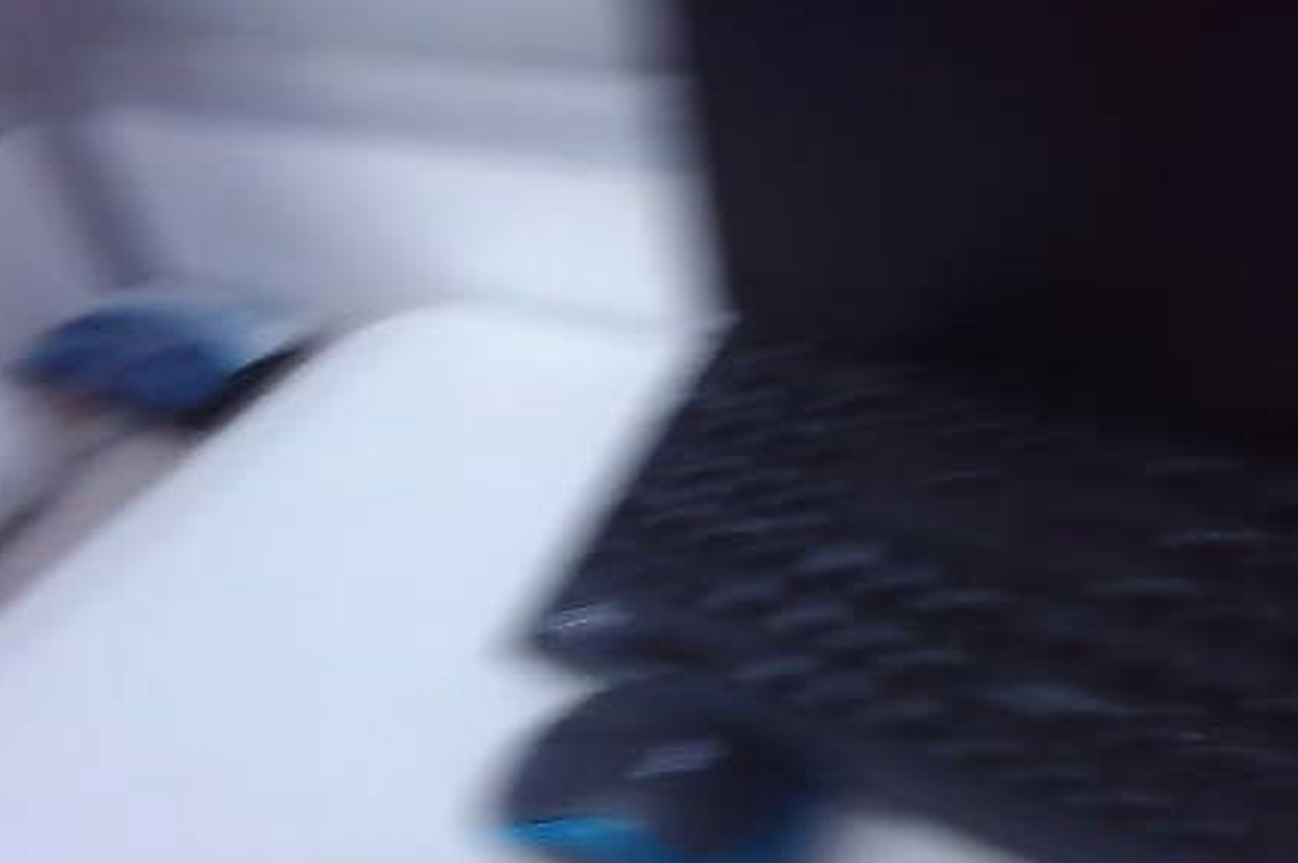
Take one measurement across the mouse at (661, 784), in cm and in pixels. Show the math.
True size ≈ 8.2 cm
Edge pixels: (539, 737), (814, 843)
Size in the image = √((814 - 539)² + (843 - 737)²) = 295 px
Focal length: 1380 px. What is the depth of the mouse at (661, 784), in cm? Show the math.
Depth = focal length × true size / size in the image = 1380 × 8.2 / 295 = 38.4 cm
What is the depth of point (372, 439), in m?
0.570
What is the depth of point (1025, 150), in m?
0.348
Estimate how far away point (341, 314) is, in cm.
70.1
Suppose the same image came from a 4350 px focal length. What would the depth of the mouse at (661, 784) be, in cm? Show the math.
Depth = focal length × true size / size in the image = 4350 × 8.2 / 295 = 120.9 cm
